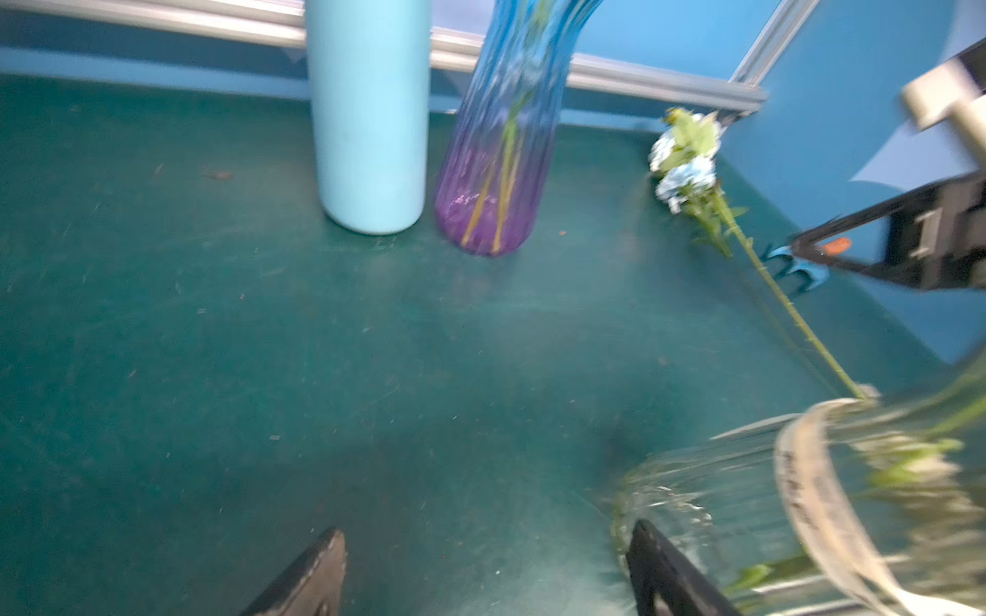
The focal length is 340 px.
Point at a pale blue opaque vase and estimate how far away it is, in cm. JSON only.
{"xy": [367, 39], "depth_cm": 21.1}
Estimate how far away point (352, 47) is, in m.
0.213
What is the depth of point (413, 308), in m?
0.288
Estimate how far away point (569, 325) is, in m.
0.324
